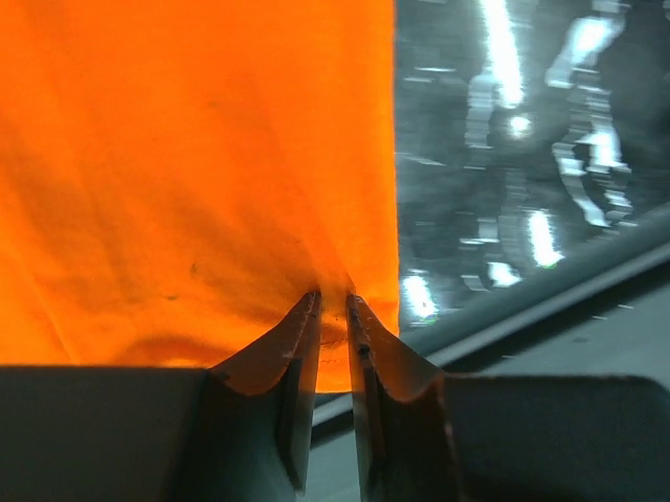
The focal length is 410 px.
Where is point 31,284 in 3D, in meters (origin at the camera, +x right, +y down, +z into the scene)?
(-0.099, 0.010, 0.131)

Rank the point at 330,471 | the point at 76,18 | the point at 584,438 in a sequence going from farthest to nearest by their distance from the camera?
the point at 330,471
the point at 76,18
the point at 584,438

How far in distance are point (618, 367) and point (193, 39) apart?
23.6cm

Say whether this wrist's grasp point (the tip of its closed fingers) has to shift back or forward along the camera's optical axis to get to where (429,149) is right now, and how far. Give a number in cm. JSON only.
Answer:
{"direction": "back", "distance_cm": 1.8}

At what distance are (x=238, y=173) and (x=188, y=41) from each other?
38mm

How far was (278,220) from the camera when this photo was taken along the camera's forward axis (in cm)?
13.5

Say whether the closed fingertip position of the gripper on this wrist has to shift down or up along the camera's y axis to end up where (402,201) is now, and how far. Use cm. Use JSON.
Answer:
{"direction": "up", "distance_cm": 3.7}

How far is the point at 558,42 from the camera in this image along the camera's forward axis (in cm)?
12.2

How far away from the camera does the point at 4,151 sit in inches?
4.43

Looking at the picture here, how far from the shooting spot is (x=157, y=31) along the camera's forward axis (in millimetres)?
105

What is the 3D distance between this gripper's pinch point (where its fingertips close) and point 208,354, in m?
0.051

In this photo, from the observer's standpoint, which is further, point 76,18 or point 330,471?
point 330,471

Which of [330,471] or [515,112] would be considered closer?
[515,112]

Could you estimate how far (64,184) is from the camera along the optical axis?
0.120m

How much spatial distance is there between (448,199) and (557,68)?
5.2cm

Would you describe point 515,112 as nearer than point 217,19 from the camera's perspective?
No

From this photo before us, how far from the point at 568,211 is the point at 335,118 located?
3.84 inches

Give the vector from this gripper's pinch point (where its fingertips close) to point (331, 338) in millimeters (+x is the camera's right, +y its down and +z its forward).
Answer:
(0, 13, 9)

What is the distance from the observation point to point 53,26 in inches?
3.95

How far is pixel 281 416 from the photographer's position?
7.7 centimetres

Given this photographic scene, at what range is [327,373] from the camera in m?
0.165

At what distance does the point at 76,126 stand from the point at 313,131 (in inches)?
2.62

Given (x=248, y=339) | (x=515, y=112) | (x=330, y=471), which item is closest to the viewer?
(x=515, y=112)

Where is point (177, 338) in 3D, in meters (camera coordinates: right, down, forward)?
(-0.059, 0.031, 0.150)

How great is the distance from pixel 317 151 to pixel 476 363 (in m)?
0.124

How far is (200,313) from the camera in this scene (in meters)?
0.146

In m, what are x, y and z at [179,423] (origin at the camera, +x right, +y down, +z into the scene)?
(-0.014, 0.015, 0.036)
